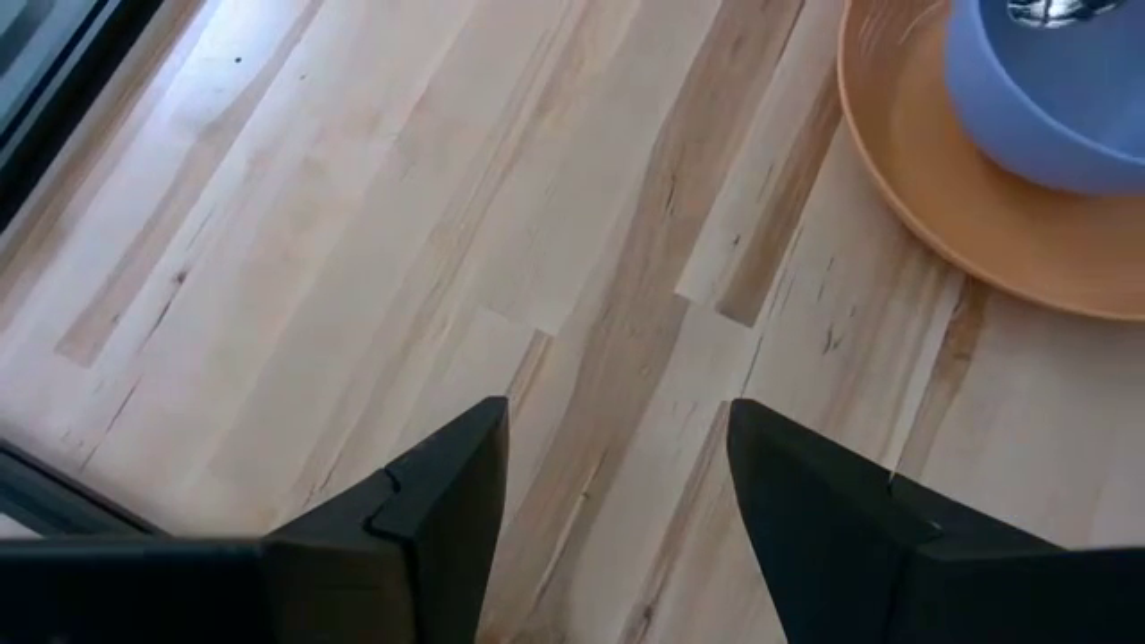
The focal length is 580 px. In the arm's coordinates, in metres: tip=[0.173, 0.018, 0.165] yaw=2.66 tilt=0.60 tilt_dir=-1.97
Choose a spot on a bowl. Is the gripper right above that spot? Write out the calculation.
Bowl: at (1043, 83)
Where the gripper would land: (620, 455)
Error right in the image ≈ 0.229 m
Error up in the image ≈ 0.193 m
Image right, in the arm's axes = (cos(yaw), sin(yaw)) = (cos(2.66), sin(2.66)) = (-0.886, 0.463)
Image up, in the arm's axes = (-sin(yaw), cos(yaw)) = (-0.463, -0.886)
Move = error right × image right + error up × image up = 0.229 × (-0.886, 0.463) + 0.193 × (-0.463, -0.886) = (-0.292, -0.065) m
New position = tip + move = (0.173, 0.018) + (-0.292, -0.065) = (-0.119, -0.047) m
Distance to move = √((-0.292)² + (-0.065)²) = 0.299 m
Lined up (within 0.02 m)? 0.299 ≥ 0.02, so no
